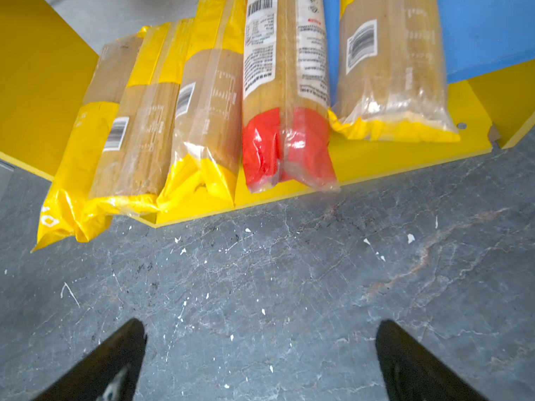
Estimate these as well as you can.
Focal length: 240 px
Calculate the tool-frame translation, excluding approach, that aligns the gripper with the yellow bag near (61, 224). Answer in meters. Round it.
In the gripper frame, pointing the fingers straight at the yellow bag near (61, 224) calls for a shift of 0.19 m to the left and 0.04 m down.
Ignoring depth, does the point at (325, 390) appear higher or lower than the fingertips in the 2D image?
The point at (325, 390) is lower in the 2D image.
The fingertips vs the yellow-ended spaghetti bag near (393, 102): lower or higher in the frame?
The fingertips are lower in the frame.
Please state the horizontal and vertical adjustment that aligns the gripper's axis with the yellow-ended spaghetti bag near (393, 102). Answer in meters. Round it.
The gripper should go 0.09 m to the right and 0.07 m up.
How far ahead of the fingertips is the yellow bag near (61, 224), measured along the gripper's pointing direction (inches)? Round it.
5 in or so.
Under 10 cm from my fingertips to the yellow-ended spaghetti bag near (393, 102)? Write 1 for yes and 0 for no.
0
